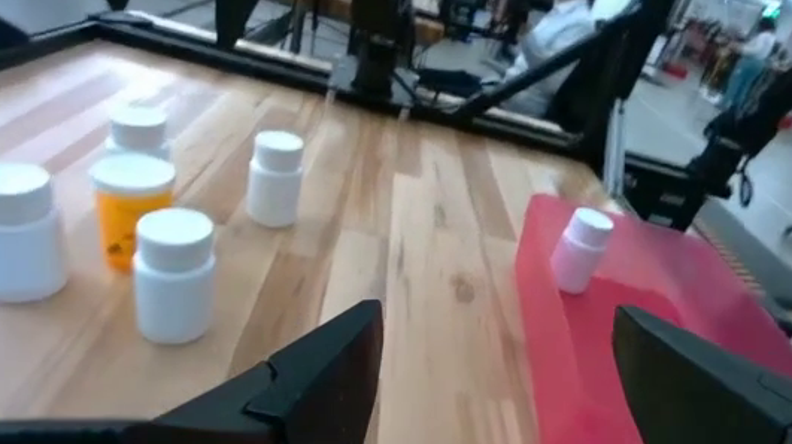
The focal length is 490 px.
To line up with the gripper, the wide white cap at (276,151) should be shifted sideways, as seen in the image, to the right.
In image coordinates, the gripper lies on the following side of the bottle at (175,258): right.
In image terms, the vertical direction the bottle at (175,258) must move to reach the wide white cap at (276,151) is up.
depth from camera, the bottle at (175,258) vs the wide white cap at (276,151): closer
